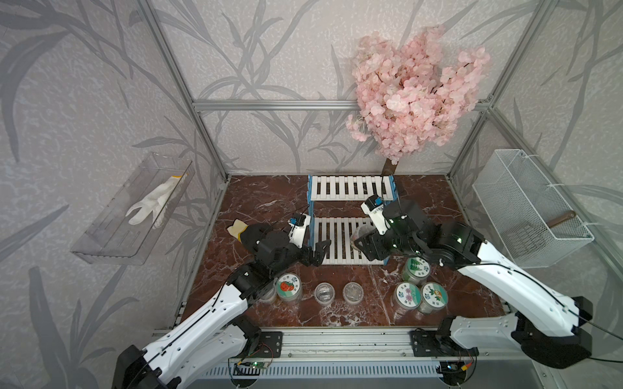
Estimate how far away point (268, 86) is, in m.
0.924
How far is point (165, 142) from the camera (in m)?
0.842
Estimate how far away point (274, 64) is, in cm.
86.3
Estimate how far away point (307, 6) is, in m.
0.740
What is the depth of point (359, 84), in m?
0.786
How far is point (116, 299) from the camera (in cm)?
64.5
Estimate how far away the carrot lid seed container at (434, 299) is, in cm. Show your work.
Endpoints: (421, 296), (447, 302)
Actual size: about 8.1 cm
Apparent size = sqrt((447 - 421)^2 + (302 - 296)^2) = 27 px
Focal length: about 240 px
Depth = focal length * actual size / apparent size = 240 * 8.1 / 27 = 72.0 cm
